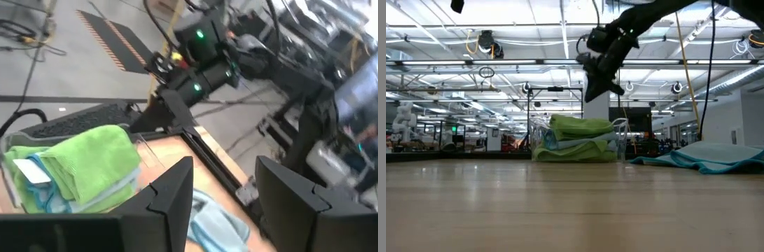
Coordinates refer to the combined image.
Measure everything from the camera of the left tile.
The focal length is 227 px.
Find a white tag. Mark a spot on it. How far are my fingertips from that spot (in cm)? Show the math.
Where the fingertips would meet: pixel (225, 167), depth ≈ 11.0 cm
White tag: pixel (28, 170), depth ≈ 33.5 cm
Ahead = object depth − fingertip depth = 33.5 − 11.0 = 22.5 cm
Right of the fingertips ≈ -27.4 cm
Down from the fingertips ≈ 4.4 cm
Straight-line distance = √(ahead² + right² + down²) = √(22.5² + (-27.4)² + 4.4²) = 35.7 cm
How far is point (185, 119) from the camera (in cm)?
31.8
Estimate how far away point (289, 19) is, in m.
4.332
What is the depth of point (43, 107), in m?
1.594
